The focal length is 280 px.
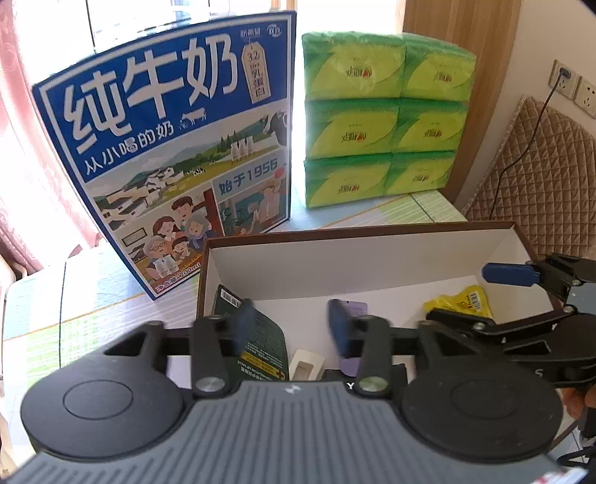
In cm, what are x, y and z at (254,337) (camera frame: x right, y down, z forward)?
(-3.5, 9.2, 24.4)

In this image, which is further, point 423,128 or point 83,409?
point 423,128

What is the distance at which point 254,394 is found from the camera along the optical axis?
56mm

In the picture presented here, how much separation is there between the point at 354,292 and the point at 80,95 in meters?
0.34

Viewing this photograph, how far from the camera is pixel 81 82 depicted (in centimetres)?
12.4

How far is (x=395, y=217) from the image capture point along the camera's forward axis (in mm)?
414

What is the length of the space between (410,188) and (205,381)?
44.4 cm

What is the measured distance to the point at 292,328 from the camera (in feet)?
0.98

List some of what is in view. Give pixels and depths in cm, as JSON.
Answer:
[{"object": "pale green tabletop", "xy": [92, 297], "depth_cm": 30.9}, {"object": "blue milk carton box", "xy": [174, 149], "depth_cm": 21.5}]

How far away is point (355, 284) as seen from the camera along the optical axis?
0.31 metres

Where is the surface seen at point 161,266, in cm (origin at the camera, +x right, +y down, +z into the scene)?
(-14.9, 3.3, 28.9)

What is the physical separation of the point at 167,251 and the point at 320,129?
0.23 metres

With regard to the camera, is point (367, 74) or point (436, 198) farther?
point (436, 198)

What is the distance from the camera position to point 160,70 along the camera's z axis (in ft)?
0.53

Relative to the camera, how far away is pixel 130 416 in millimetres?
43

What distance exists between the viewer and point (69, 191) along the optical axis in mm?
953

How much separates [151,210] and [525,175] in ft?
2.83

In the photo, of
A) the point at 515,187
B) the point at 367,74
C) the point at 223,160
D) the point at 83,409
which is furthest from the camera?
the point at 515,187
